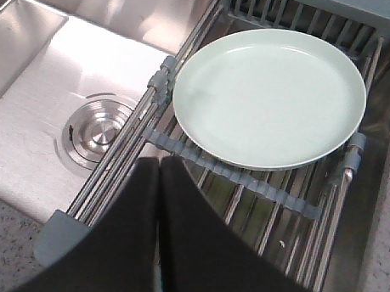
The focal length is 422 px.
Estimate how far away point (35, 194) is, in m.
0.539
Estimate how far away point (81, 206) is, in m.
0.337
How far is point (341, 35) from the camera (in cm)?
46.7
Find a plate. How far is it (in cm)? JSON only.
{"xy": [269, 98], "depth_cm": 43.4}
